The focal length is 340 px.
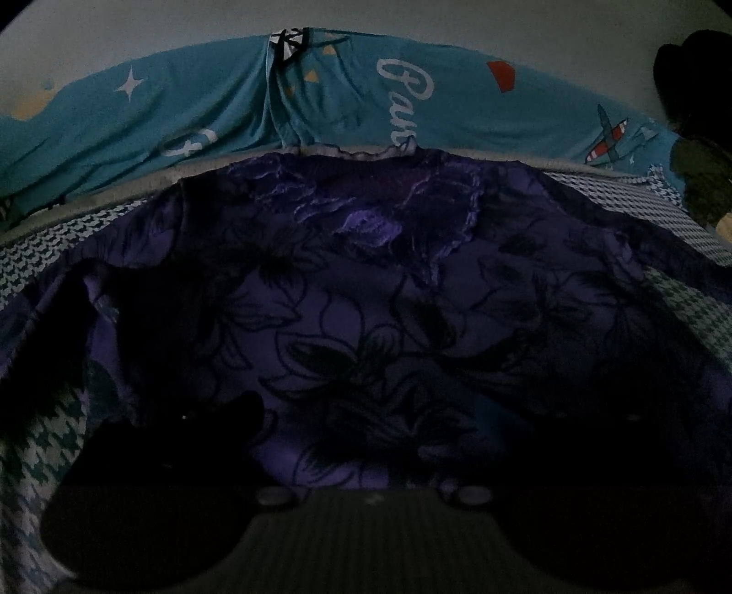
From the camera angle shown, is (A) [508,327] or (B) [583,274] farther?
(B) [583,274]

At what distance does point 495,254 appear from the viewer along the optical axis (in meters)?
0.255

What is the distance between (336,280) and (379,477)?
127 mm

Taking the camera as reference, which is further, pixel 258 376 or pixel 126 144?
pixel 126 144

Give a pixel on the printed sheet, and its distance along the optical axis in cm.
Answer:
[206,114], 31.3 cm

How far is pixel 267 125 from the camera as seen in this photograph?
34.3 cm

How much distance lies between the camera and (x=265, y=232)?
247mm

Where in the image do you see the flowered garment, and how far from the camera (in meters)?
[366, 283], 0.217 meters

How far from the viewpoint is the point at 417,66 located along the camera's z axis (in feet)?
1.190

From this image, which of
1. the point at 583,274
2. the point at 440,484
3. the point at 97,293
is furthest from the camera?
the point at 583,274

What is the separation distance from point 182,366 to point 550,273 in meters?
0.262

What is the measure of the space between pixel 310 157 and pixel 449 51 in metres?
0.277

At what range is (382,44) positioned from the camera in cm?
34.1

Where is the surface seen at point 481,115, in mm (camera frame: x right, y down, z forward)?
(156, -292, 418)

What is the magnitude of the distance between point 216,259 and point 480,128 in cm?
40.9

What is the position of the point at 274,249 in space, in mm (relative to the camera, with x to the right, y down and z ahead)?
(-70, -49, 234)

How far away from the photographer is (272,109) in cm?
33.2

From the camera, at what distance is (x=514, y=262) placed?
25.1 centimetres

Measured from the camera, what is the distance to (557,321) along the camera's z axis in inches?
8.24
